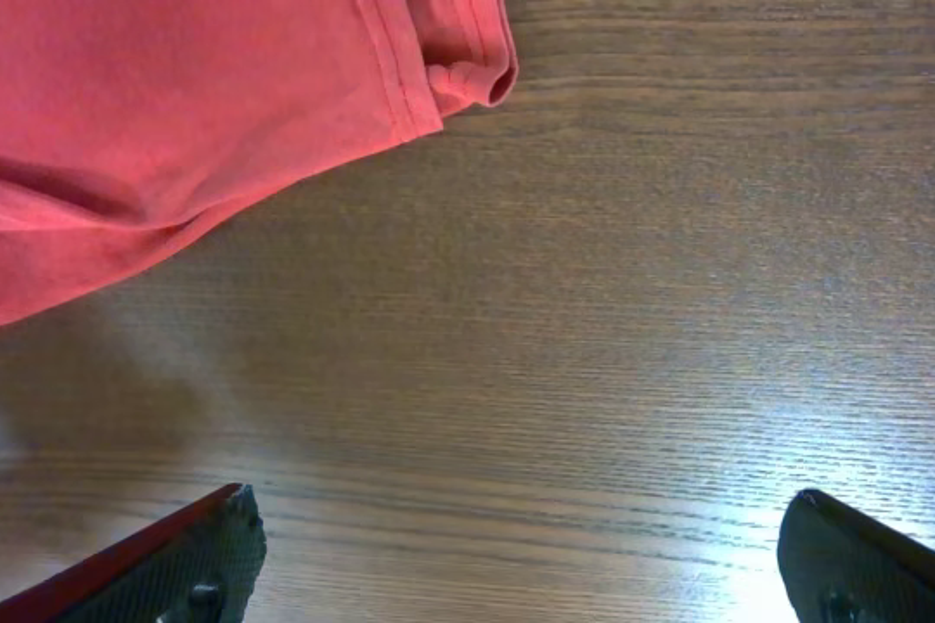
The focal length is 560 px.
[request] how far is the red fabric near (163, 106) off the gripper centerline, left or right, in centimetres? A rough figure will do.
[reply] 13 centimetres left
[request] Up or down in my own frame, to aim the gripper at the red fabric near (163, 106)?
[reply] up
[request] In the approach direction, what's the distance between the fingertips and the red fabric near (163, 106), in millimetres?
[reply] 136 millimetres
